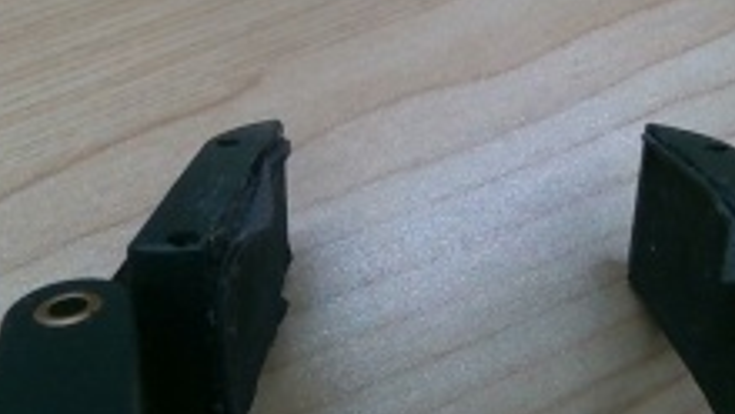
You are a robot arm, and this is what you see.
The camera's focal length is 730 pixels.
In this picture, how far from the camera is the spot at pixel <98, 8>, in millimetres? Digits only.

136

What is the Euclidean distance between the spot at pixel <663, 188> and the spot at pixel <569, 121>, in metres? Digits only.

0.038

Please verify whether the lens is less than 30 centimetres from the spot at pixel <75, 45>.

yes

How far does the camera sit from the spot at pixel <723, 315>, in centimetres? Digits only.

7.4

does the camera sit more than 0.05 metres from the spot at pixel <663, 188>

yes

